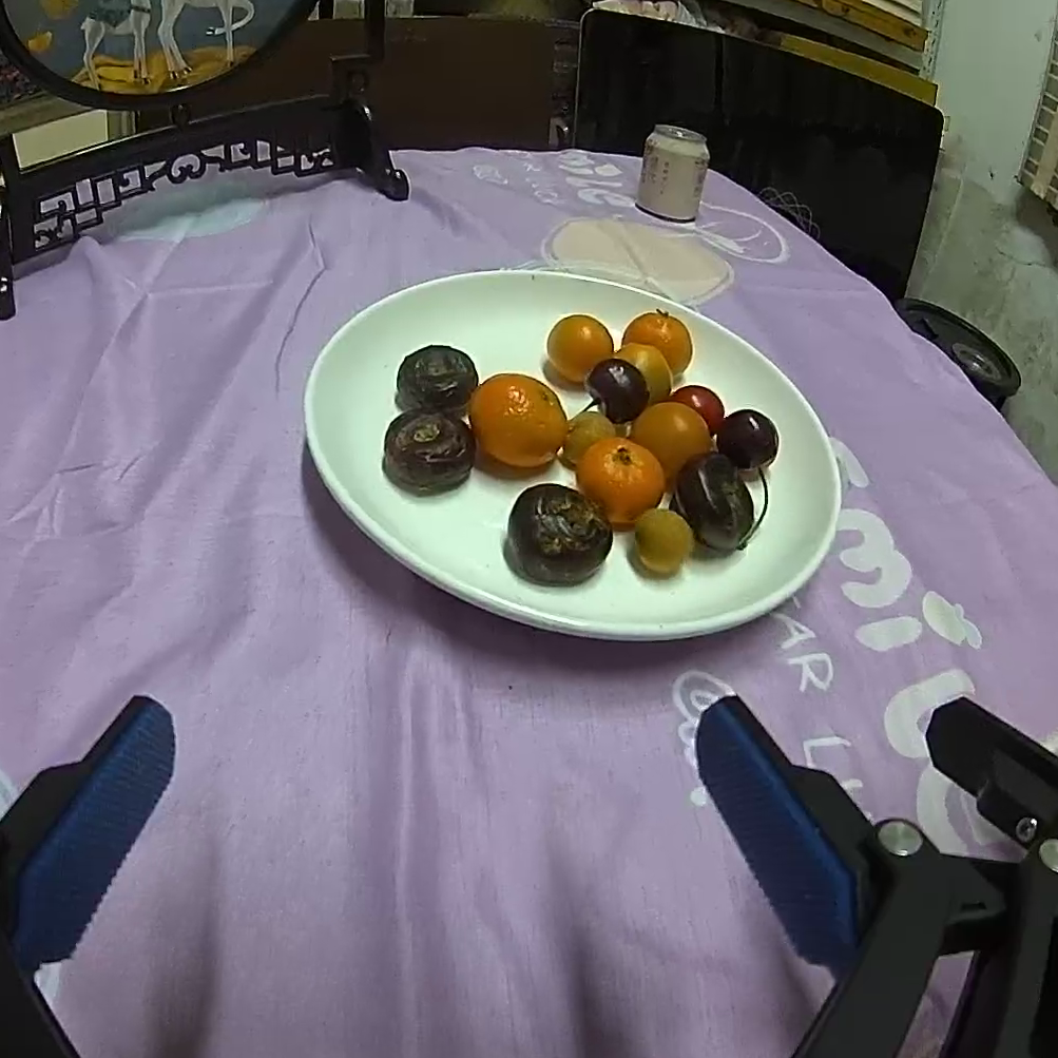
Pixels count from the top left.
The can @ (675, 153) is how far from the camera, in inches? 20.3
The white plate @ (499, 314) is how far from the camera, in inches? 14.5
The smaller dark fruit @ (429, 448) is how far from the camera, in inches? 10.8
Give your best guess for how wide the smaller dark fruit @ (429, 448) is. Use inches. 1.5
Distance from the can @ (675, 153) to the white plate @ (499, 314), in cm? 33.0
